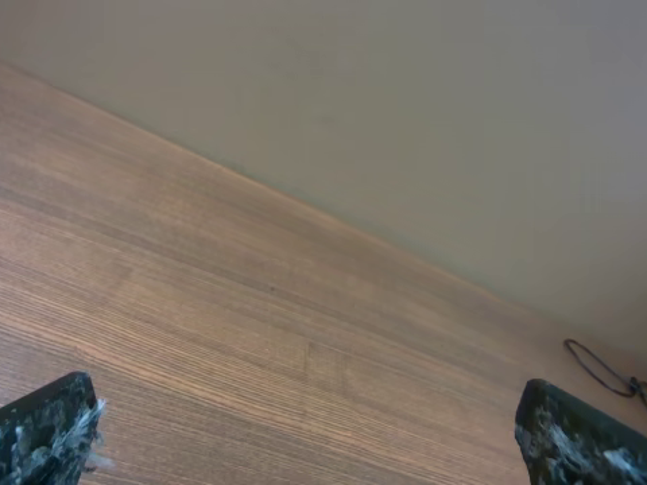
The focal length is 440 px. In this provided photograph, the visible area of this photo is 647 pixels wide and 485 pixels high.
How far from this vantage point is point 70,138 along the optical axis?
466 mm

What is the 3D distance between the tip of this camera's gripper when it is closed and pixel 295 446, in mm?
225

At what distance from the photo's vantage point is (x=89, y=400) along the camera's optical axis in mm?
91

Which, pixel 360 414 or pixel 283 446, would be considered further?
pixel 360 414

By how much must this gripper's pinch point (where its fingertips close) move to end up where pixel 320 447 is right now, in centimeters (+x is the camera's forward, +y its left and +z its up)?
(20.8, -0.1, -10.9)

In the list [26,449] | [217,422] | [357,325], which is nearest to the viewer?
[26,449]

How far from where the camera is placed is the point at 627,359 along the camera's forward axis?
0.768m

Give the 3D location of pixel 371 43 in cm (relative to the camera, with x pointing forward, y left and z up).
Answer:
(54.2, -5.9, 24.6)

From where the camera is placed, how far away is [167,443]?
0.828 feet

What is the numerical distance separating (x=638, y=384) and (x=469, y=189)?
0.413 m

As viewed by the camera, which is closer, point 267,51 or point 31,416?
point 31,416

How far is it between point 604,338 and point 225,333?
2.387 feet

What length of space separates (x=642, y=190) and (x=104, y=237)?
711 millimetres

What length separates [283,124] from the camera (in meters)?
0.588

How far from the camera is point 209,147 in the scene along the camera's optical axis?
1.973 ft

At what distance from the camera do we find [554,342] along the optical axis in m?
0.667

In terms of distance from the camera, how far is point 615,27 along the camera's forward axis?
53.7cm

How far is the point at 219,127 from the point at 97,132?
0.499ft

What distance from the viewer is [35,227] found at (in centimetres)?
33.6

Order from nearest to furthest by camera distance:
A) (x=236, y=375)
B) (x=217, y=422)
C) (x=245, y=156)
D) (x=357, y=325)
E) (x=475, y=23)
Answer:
(x=217, y=422), (x=236, y=375), (x=357, y=325), (x=475, y=23), (x=245, y=156)

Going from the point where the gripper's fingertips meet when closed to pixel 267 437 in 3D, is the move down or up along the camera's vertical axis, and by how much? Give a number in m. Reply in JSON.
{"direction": "down", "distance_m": 0.096}

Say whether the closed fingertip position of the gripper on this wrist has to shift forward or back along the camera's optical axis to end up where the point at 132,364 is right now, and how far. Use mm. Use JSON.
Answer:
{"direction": "forward", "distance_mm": 187}

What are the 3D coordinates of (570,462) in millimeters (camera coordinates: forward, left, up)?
(79, -44, -40)

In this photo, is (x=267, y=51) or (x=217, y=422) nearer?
(x=217, y=422)

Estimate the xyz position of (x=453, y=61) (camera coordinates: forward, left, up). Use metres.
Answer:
(0.553, -0.163, 0.228)

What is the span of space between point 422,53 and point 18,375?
529mm

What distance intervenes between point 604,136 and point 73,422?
0.699 m
